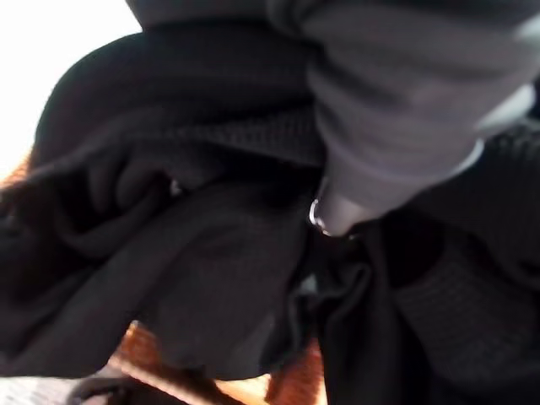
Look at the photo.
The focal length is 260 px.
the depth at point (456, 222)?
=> 78mm.
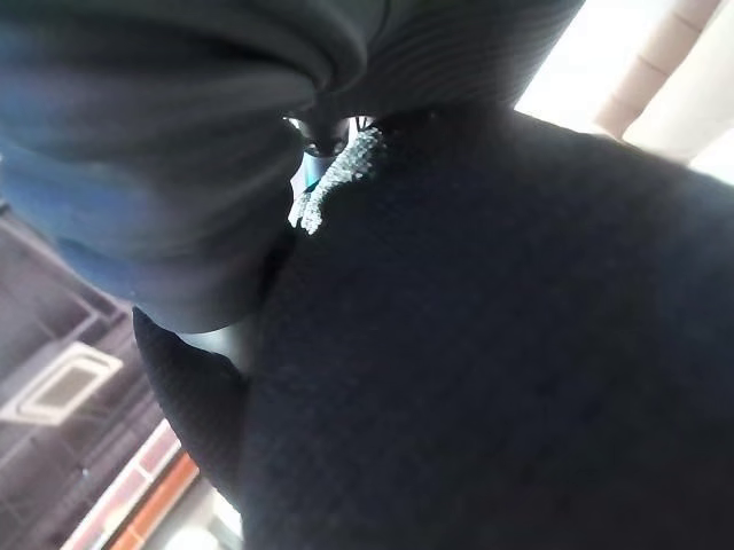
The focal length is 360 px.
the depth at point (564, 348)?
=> 40mm.
